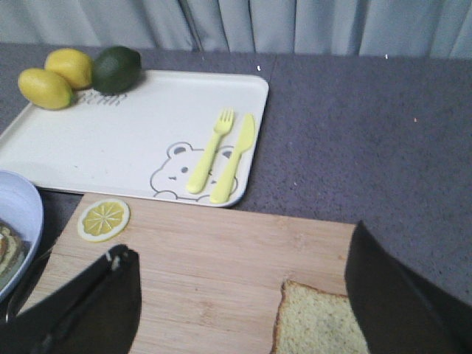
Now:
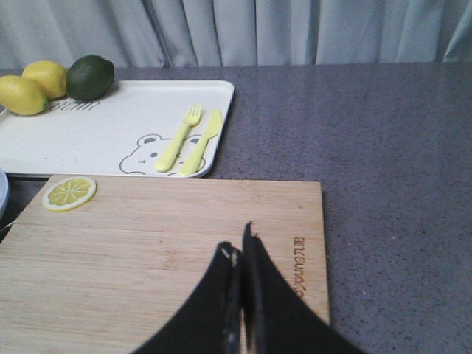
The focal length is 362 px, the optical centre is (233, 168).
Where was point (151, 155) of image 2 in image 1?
[182, 171]
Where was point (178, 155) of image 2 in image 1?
[209, 173]
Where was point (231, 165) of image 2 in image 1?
[264, 188]
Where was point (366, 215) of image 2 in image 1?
[407, 266]
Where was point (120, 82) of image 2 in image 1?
[147, 72]
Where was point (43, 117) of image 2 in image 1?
[70, 112]
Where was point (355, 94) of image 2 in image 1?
[401, 99]
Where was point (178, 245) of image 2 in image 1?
[214, 294]
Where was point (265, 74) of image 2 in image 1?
[302, 66]
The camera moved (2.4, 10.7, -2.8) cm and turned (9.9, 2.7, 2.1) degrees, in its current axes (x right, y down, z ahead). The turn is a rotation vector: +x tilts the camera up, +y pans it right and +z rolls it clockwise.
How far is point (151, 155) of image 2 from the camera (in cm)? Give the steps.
In image 1: (182, 171)
Lens distortion: small
Corrected for the turn = (182, 171) rotated by (-9.9, -2.7, -2.1) degrees = (165, 237)
Parallax in y = 237 − 155 = 82 px
Pixels from centre = 237 − 168 = 69 px
Depth = (focal length × move down − pixels from centre × move ahead) / parallax = (362 × 10.7 − 69 × (-2.8)) / 82 = (3873.4 − (-193.2)) / 82 = 4066.6 / 82 = 49.6 cm
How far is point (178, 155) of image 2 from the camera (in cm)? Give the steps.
In image 1: (209, 173)
Lens distortion: small
Corrected for the turn = (209, 173) rotated by (-9.9, -2.7, -2.1) degrees = (193, 238)
Parallax in y = 238 − 155 = 83 px
Pixels from centre = 238 − 168 = 70 px
Depth = (focal length × move down − pixels from centre × move ahead) / parallax = (362 × 10.7 − 70 × (-2.8)) / 83 = (3873.4 − (-196)) / 83 = 4069.4 / 83 = 49.0 cm
